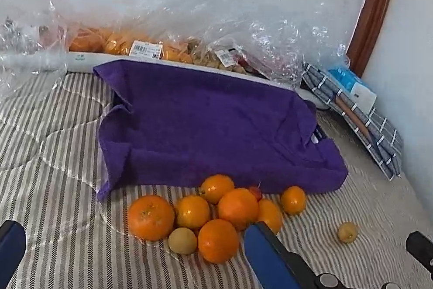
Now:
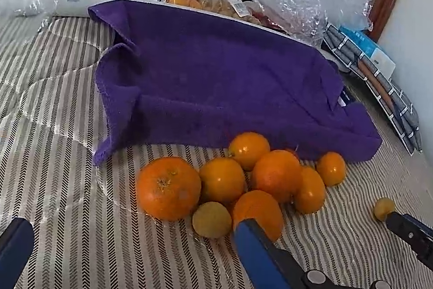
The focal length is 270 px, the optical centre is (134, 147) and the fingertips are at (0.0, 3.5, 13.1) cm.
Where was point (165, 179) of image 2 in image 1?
[146, 211]
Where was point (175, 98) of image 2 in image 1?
[161, 148]
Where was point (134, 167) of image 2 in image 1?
[127, 202]
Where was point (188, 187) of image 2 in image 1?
[163, 217]
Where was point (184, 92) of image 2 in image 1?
[172, 140]
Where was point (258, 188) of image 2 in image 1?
[220, 217]
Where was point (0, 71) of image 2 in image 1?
[22, 122]
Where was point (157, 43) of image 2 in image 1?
[149, 99]
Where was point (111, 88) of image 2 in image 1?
[108, 144]
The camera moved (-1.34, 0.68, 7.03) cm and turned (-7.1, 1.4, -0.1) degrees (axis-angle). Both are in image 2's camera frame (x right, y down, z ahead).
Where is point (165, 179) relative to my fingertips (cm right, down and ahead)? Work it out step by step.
Match in image 1: (146, 211)
Lens distortion: small
Without the rotation = (146, 211) rotated by (7.1, -1.4, 0.1) degrees = (139, 176)
Parallax in x = 139 - 165 = -26 px
Pixels from centre = 139 - 134 = 5 px
Depth = (focal length * move right - pixels from centre * move ahead) / parallax = (270 * (-1.34) - 5 * 7.03) / (-26) = (-361.8 - 35.15) / (-26) = -396.95 / (-26) = 15.3 cm
Right of the camera = (x - centre x) * depth / focal length = (165 - 134) * 15.3 / 270 = 1.8 cm
Down from the camera = (y - centre y) * depth / focal length = (179 - 147) * 15.3 / 270 = 1.8 cm
Offset = (right, down, depth) - fingertips = (1.8, 1.8, 15.3) - (0.0, 3.5, 13.1) = (1.8, -1.7, 2.2) cm
Between the fingers? no
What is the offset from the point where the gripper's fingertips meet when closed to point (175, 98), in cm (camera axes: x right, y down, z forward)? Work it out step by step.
Match in image 1: (161, 148)
Lens distortion: small
Without the rotation = (161, 148) rotated by (7.1, -1.4, 0.1) degrees = (155, 114)
Parallax in x = 155 - 175 = -20 px
Pixels from centre = 155 - 134 = 21 px
Depth = (focal length * move right - pixels from centre * move ahead) / parallax = (270 * (-1.34) - 21 * 7.03) / (-20) = (-361.8 - 147.63) / (-20) = -509.43 / (-20) = 25.5 cm
Right of the camera = (x - centre x) * depth / focal length = (175 - 134) * 25.5 / 270 = 3.9 cm
Down from the camera = (y - centre y) * depth / focal length = (98 - 147) * 25.5 / 270 = -4.6 cm
Offset = (right, down, depth) - fingertips = (3.9, -4.6, 25.5) - (0.0, 3.5, 13.1) = (3.9, -8.1, 12.4) cm
Between the fingers? no
